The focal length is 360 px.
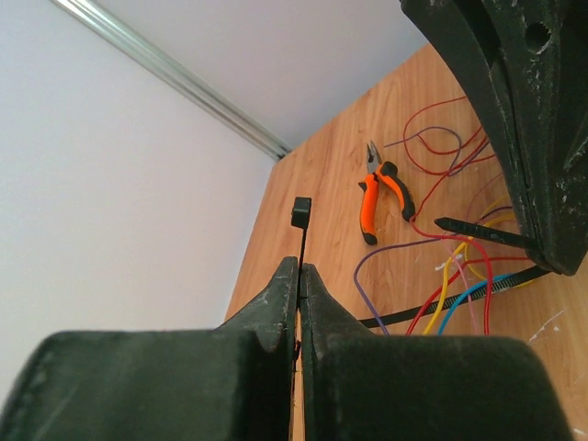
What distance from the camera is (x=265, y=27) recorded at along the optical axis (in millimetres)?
627

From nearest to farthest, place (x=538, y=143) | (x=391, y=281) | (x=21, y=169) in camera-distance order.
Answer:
(x=538, y=143)
(x=391, y=281)
(x=21, y=169)

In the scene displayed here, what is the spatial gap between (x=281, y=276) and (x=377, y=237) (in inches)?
11.12

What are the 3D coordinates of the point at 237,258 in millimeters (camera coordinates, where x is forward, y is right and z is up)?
(680, -117, -66)

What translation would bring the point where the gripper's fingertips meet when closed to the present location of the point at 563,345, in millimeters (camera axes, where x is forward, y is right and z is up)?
(55, 153, -52)

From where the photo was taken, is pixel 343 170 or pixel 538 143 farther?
pixel 343 170

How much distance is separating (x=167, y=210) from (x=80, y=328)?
9.06 inches

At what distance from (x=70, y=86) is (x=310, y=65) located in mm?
421

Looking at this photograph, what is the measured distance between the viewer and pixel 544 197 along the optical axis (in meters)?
0.12

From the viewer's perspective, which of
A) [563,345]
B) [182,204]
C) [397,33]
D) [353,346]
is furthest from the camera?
[182,204]

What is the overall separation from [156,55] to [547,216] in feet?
2.52

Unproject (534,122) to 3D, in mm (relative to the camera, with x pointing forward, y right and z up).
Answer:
(120, 79, 34)

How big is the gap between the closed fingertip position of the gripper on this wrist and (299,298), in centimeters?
4.6

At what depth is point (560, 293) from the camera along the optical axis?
0.720 feet

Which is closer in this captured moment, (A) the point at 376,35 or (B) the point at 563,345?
(B) the point at 563,345

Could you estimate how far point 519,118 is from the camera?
12.4cm

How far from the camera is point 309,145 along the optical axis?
691 millimetres

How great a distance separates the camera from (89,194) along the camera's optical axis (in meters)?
0.56

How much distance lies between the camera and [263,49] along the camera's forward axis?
661 millimetres

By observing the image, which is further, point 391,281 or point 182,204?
point 182,204

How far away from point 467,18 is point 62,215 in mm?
575

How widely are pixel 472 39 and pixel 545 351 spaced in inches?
7.23

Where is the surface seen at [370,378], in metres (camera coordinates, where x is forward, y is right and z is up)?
(0.032, 0.006, -0.014)

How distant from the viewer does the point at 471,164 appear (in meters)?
0.33

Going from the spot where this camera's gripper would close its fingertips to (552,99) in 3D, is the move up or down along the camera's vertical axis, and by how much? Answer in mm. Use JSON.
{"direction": "up", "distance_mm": 58}

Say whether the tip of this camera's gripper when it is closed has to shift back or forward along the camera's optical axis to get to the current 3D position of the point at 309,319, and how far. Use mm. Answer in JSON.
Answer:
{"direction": "back", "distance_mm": 63}

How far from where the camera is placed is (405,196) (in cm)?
36.2
